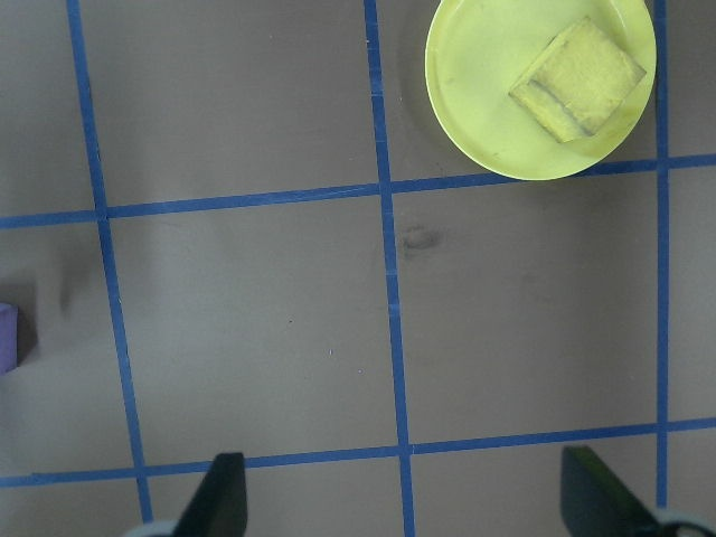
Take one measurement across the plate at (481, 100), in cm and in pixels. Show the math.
Real span ≈ 17.7 cm
Edge pixels: (427, 90), (651, 90)
Span in pixels = 651 - 427 = 224 px
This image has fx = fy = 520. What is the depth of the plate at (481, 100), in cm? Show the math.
Distance = focal length · real span / span in pixels = 520 · 17.7 / 224 = 41.1 cm
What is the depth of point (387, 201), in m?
0.439
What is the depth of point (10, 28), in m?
0.416
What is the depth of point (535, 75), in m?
0.367
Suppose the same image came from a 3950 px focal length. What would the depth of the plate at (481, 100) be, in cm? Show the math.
Distance = focal length · real span / span in pixels = 3950 · 17.7 / 224 = 312.1 cm
